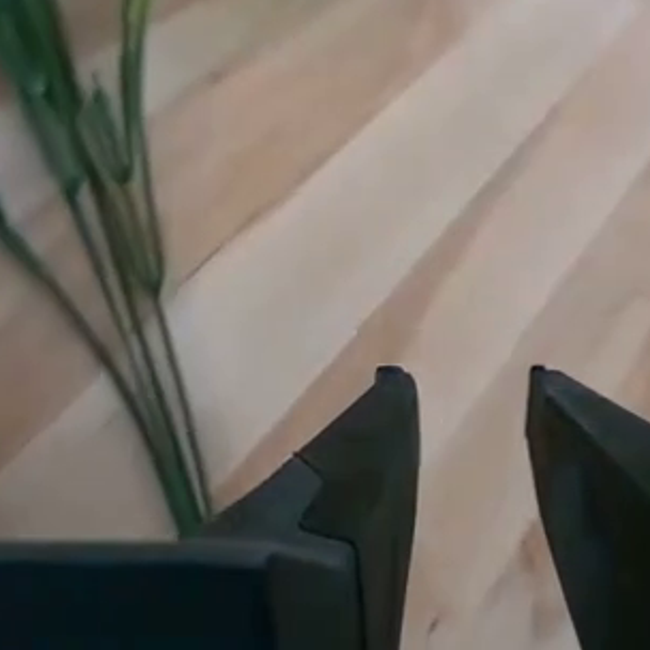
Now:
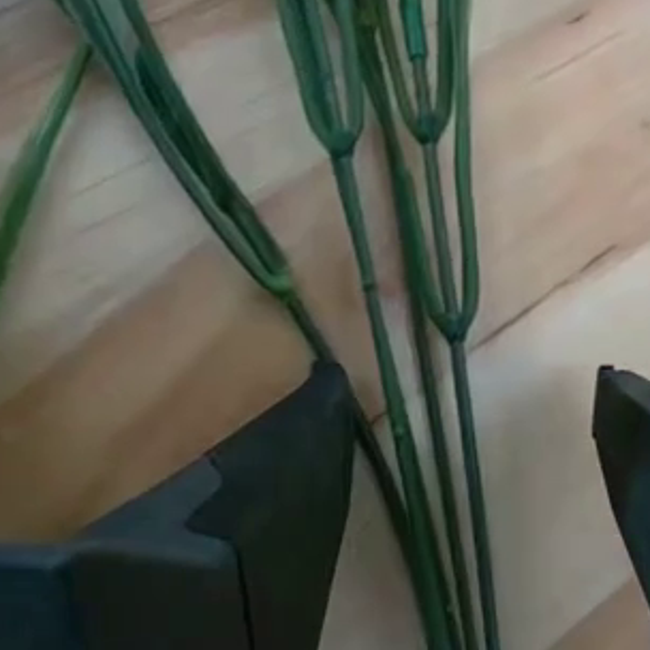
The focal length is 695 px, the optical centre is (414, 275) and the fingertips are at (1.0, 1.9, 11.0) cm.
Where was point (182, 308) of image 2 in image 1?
out of view
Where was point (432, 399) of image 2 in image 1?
[144, 333]
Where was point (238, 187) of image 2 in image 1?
[6, 212]
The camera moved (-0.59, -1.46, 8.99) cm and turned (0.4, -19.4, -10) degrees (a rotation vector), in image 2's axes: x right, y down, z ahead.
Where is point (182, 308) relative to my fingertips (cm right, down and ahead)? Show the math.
Same point in image 1: out of view, so can't triangulate
Depth by eye ≈ 10.6 cm
Right of the camera = (x − centre x) × depth ÷ focal length = (182 − 414) × 10.6 ÷ 695 = -3.5 cm
Down from the camera = (y − centre y) × depth ÷ focal length = (308 − 275) × 10.6 ÷ 695 = 0.5 cm
From the fingertips = (right, down, depth) − fingertips = (-3.5, 0.5, 10.6) − (1.0, 1.9, 11.0) = (-4.5, -1.4, -0.4) cm
If I closed now, would that point be between the fingertips? maybe
